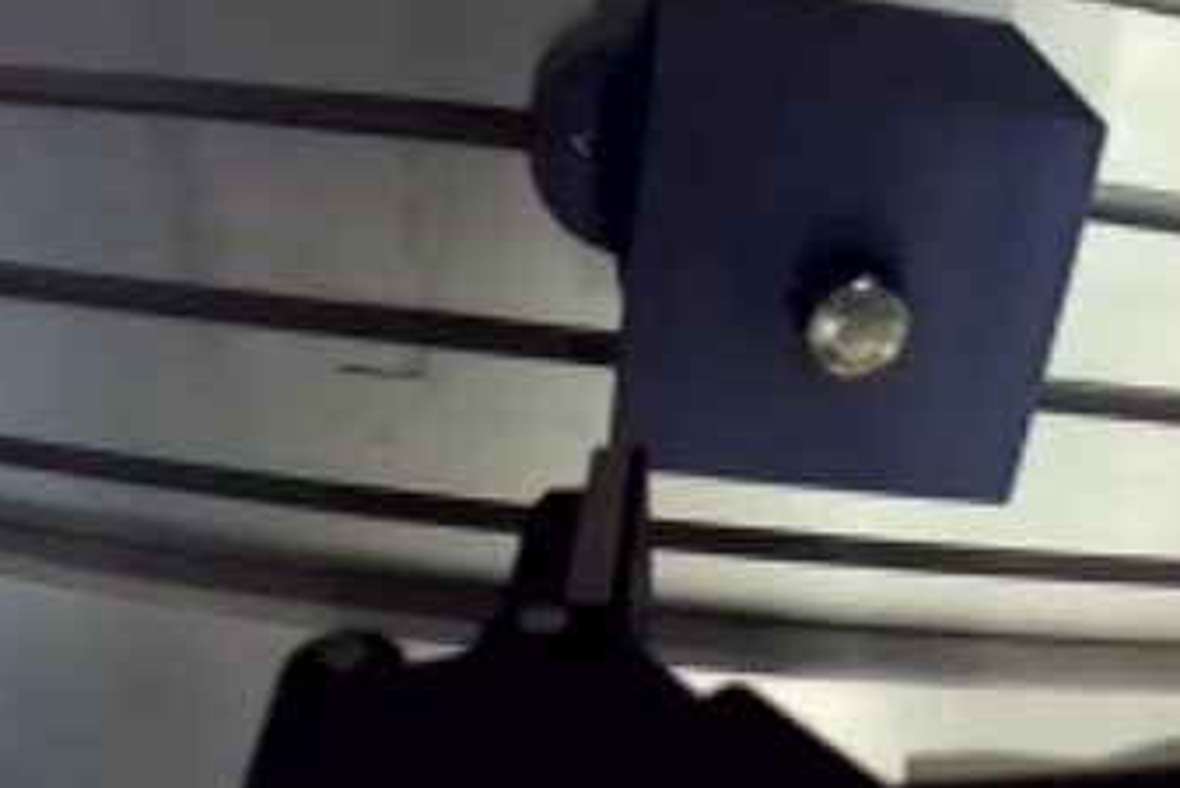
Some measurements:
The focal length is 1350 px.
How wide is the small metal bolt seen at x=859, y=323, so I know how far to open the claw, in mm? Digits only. 17
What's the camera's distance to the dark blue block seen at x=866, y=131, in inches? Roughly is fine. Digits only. 8
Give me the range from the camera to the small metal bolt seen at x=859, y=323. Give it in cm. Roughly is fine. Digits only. 22
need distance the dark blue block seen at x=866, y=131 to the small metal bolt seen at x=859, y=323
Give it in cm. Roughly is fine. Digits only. 3
